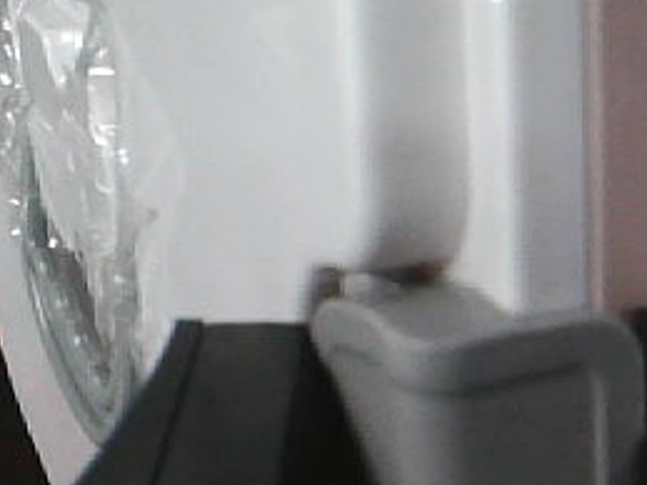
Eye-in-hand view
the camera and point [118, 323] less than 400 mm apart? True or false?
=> True.
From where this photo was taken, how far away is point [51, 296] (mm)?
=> It's roughly 292 mm from the lens.
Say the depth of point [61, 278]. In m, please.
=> Looks like 0.28 m.
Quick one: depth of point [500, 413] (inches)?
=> Roughly 4 in from the viewpoint.
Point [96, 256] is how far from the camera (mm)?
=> Point [96, 256] sits about 244 mm away.
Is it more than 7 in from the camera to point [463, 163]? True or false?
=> False.
